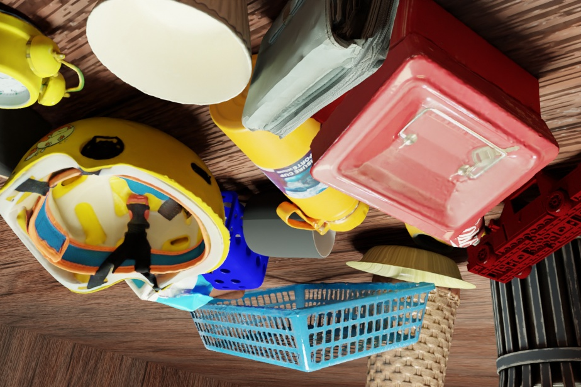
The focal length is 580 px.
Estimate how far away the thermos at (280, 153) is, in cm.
56.5
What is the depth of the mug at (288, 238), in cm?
72.9
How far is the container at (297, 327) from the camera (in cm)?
90.2
